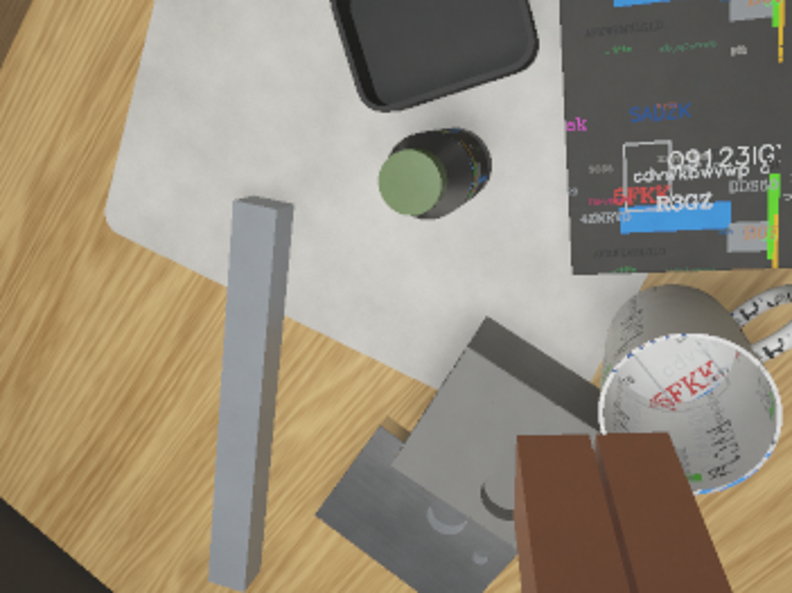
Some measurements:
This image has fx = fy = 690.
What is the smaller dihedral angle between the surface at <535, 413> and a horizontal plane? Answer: 0°.
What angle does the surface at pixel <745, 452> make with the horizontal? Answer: 90°.
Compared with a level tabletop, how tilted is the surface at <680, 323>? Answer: 90°.
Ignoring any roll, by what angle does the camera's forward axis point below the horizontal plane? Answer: 67°.
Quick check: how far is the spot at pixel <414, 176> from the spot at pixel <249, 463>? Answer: 10.1 inches.
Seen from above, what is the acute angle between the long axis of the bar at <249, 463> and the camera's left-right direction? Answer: 82°.
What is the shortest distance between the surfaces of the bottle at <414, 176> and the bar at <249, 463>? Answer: 3.4 inches.
